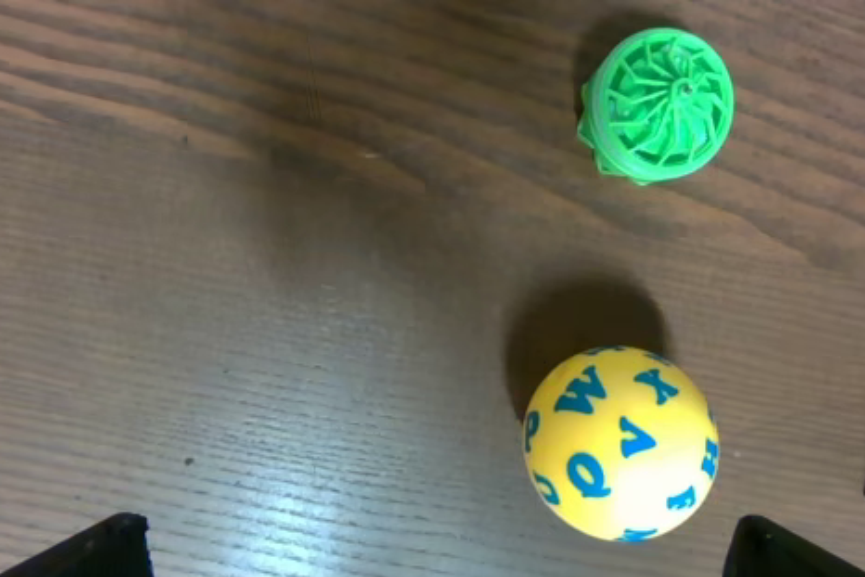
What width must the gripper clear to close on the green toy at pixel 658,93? My estimate is 0.054 m.
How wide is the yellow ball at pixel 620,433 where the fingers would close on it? 0.059 m
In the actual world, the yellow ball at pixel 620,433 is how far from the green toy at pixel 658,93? About 0.117 m.
